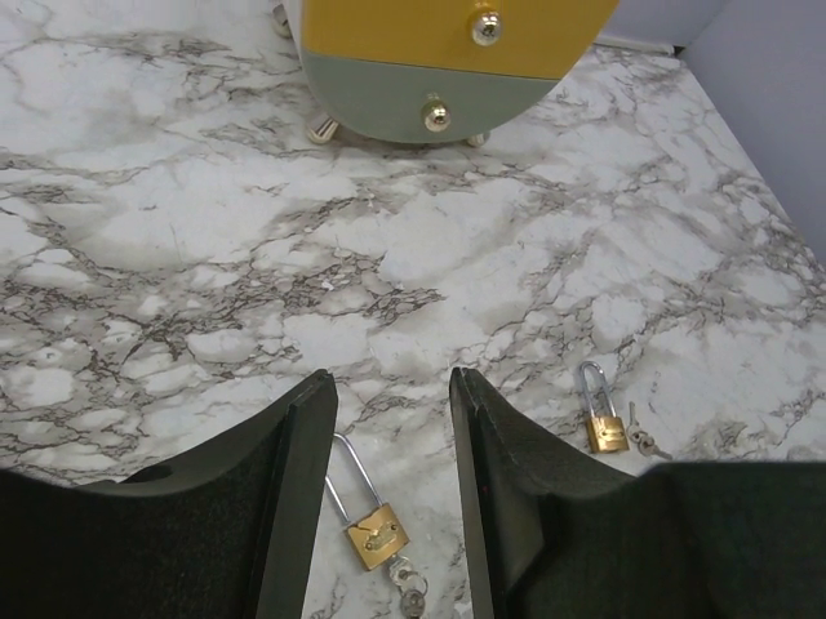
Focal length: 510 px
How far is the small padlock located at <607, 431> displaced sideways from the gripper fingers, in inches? 6.0 in right
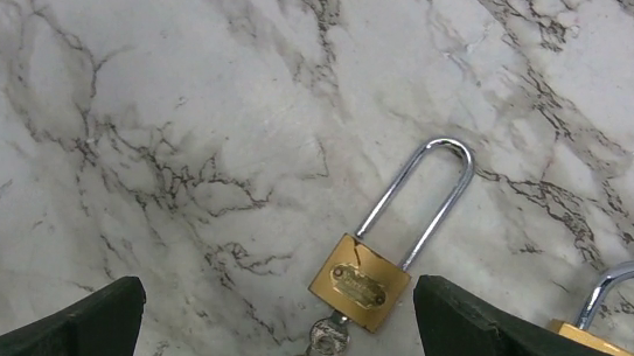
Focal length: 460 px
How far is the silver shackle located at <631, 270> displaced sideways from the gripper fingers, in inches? 5.0 in right
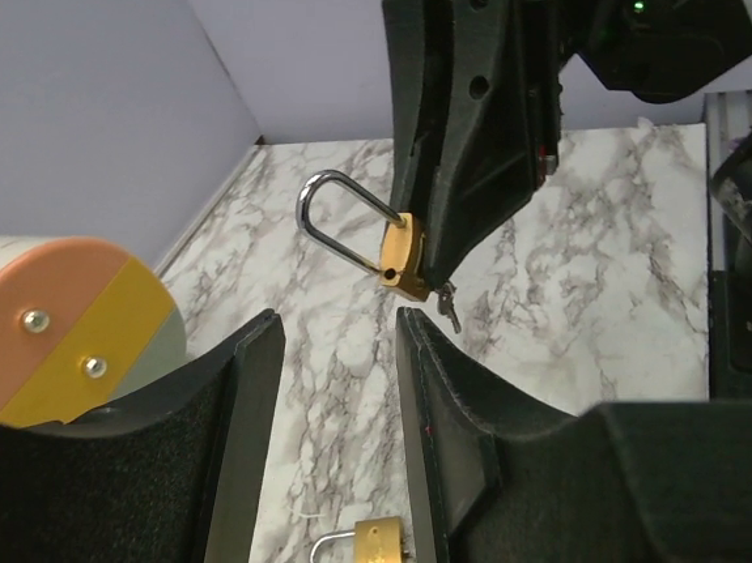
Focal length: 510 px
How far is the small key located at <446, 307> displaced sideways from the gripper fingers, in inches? 1.9 in right
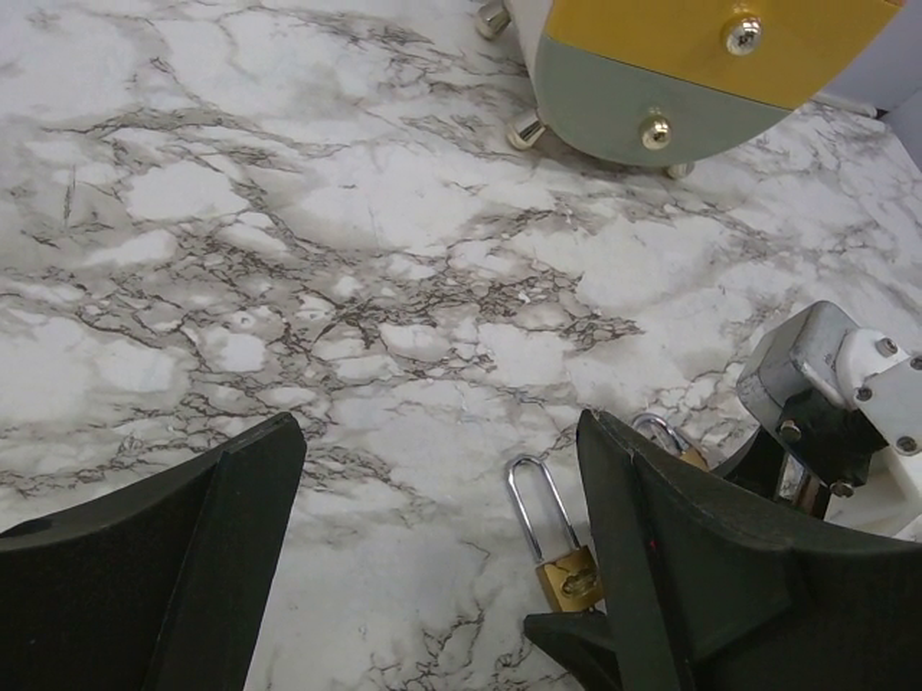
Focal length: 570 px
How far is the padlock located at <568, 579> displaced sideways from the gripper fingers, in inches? 2.2 in right
